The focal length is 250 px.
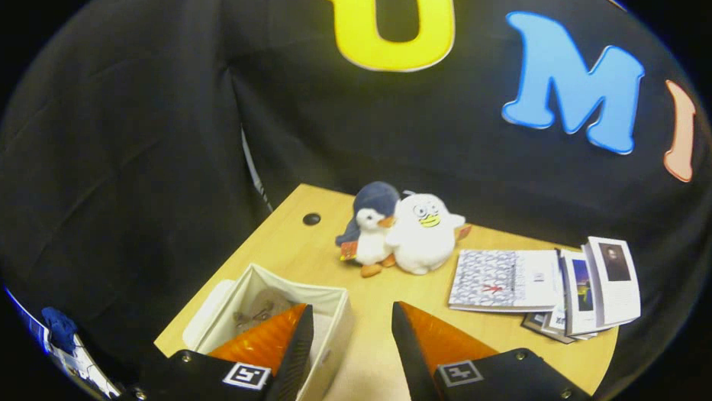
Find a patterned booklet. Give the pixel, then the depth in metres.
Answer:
[502,279], 0.450 metres

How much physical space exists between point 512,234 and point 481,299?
0.978 feet

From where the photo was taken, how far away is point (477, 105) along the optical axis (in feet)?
1.549

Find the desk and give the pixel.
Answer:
[369, 382]

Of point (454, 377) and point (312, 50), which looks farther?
point (312, 50)

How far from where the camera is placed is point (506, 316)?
1.399 feet

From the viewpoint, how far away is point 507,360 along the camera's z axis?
61 millimetres

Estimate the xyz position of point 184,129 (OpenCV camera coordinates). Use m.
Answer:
(-0.605, -0.296, 0.703)

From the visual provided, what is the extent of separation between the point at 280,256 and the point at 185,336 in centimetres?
37.8

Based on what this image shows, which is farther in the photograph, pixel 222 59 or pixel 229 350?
pixel 222 59

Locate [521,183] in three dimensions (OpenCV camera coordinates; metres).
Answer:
(0.410, -0.052, 0.524)

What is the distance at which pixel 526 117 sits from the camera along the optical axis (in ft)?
1.383

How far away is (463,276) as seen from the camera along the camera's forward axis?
50.1 centimetres

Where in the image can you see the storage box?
(316, 305)

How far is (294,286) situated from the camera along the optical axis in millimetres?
392

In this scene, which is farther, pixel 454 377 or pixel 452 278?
pixel 452 278

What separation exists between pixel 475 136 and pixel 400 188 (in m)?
0.296

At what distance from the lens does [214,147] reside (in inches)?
33.37

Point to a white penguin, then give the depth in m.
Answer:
(423, 231), 0.500 m

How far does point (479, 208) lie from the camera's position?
636mm

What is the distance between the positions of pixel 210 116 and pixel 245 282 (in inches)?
29.08
